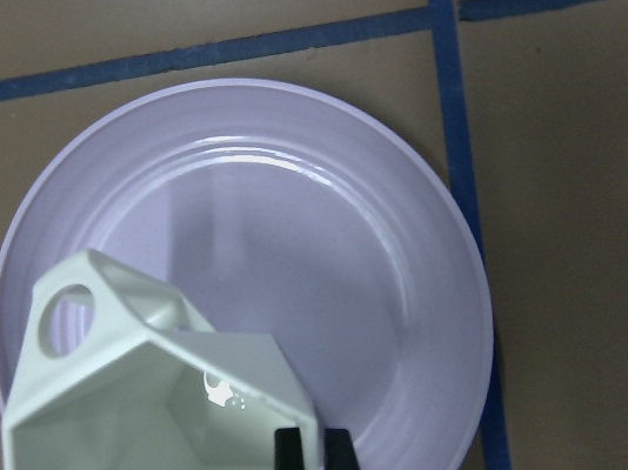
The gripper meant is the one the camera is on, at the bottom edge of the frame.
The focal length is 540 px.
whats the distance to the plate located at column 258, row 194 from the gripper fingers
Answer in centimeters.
11.1 centimeters

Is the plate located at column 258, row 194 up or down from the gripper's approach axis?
up

